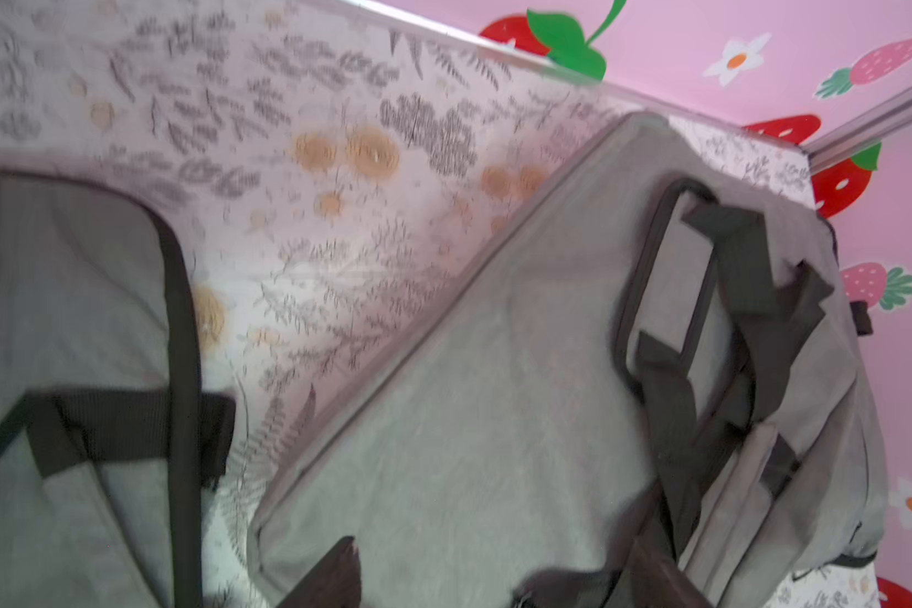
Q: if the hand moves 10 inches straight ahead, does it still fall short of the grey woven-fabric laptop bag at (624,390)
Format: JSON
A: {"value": false}
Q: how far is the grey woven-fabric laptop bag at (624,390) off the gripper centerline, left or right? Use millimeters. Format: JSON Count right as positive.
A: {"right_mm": 83}
